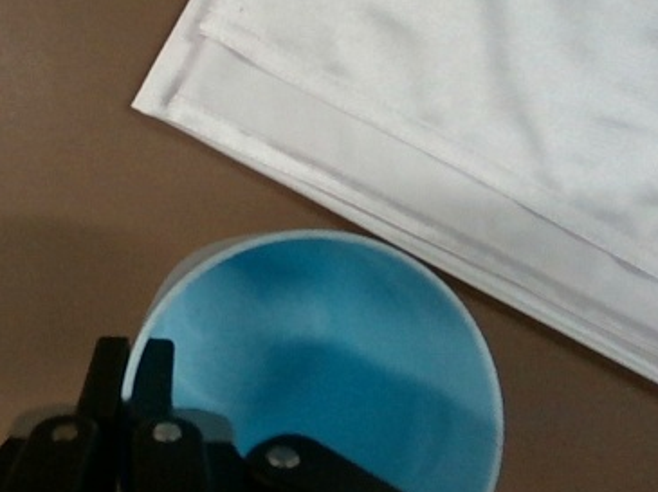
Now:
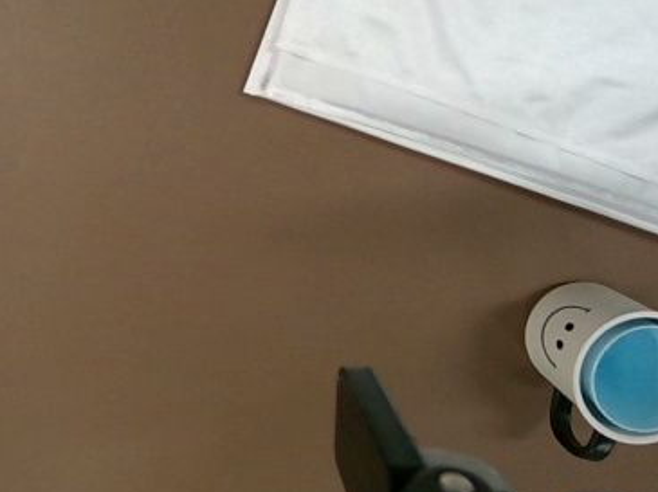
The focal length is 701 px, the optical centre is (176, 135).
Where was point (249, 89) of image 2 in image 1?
[141, 102]
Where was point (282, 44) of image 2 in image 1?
[210, 27]
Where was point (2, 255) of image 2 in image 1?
out of view
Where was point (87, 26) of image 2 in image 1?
out of view
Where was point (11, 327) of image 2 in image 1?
out of view
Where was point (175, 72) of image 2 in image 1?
[15, 51]
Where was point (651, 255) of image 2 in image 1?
out of view
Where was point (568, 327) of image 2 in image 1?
out of view
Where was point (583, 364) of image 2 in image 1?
out of view
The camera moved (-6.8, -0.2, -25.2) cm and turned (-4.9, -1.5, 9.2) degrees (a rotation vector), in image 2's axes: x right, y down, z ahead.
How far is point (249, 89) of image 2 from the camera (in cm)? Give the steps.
In image 1: (141, 102)
Lens distortion: small
Corrected for the turn = (141, 102) rotated by (4.9, 1.5, -9.2) degrees = (149, 46)
Parallax in x = 149 - 249 = -100 px
Pixels from centre = 149 - 176 = -27 px
Depth = (focal length × move right - pixels from centre × move ahead) / parallax = (701 × (-6.8) - (-27) × (-25.2)) / (-100) = (-4766.8 - 680.4) / (-100) = -5447.2 / (-100) = 54.5 cm
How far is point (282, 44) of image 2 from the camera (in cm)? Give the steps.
In image 1: (210, 27)
Lens distortion: small
Corrected for the turn = (210, 27) rotated by (4.9, 1.5, -9.2) degrees = (206, -41)
Parallax in y = -41 - 44 = -85 px
Pixels from centre = -41 - 135 = -176 px
Depth = (focal length × move down - pixels from centre × move ahead) / parallax = (701 × (-0.2) - (-176) × (-25.2)) / (-85) = (-140.2 - 4435.2) / (-85) = -4575.4 / (-85) = 53.8 cm
